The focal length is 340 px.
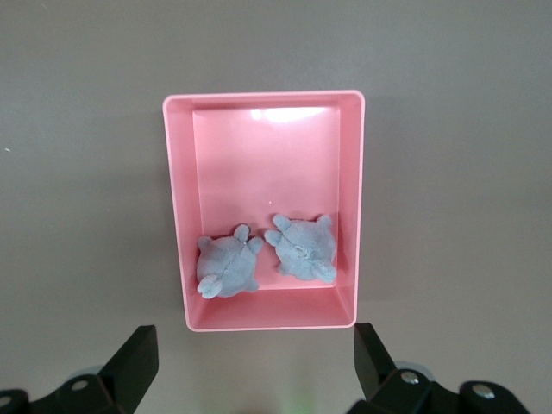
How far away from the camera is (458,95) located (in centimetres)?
48.8

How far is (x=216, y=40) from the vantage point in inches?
18.45

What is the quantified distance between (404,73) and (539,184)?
0.282m

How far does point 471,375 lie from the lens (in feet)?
2.021

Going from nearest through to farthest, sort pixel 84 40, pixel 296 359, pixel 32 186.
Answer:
pixel 84 40, pixel 32 186, pixel 296 359

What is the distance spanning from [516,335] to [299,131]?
53.1cm

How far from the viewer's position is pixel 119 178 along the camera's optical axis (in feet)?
1.704

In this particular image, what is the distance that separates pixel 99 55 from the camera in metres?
0.473

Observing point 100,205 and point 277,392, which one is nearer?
point 100,205

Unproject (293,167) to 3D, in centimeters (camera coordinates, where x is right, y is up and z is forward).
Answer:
(2.4, 6.3, 51.9)

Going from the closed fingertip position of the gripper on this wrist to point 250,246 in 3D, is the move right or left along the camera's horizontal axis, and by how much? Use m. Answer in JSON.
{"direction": "left", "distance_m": 0.032}

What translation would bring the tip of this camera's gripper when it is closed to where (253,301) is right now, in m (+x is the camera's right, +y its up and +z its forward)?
(-0.030, -0.093, 0.382)

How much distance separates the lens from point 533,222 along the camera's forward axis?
0.539 metres

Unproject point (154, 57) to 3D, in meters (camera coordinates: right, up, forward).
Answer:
(-0.177, 0.216, 0.474)

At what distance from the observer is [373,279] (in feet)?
1.854

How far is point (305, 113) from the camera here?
49.7 cm

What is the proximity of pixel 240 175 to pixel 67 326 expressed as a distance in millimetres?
413

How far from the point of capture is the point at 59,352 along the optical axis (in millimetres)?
599

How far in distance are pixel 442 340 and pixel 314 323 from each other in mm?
275

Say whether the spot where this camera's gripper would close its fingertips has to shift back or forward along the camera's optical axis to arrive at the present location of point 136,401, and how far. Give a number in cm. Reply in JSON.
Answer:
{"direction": "back", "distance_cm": 3.7}

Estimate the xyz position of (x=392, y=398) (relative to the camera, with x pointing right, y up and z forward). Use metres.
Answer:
(0.033, -0.054, 0.094)

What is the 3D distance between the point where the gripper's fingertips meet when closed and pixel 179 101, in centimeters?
34.0

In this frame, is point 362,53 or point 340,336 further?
point 340,336

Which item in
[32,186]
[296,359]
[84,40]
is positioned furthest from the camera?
[296,359]

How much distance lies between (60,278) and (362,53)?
0.603 metres

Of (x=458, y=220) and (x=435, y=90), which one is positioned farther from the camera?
(x=458, y=220)

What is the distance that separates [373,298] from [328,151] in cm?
26.6
